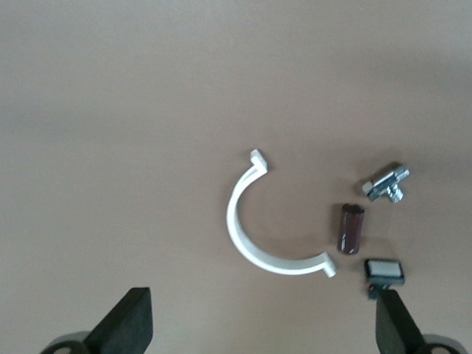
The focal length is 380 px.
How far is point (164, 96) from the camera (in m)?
0.456
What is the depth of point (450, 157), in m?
0.472
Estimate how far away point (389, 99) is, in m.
0.449
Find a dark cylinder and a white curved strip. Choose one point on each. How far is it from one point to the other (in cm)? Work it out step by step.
Dark cylinder: at (351, 220), depth ≈ 48.0 cm
White curved strip: at (261, 259), depth ≈ 51.5 cm
Gap across the image ≈ 12.9 cm
Depth gap = 51.5 - 48.0 = 3.5 cm
Straight-line distance = √(gap across the image² + depth gap²) = √(12.9² + 3.5²) = 13.4 cm
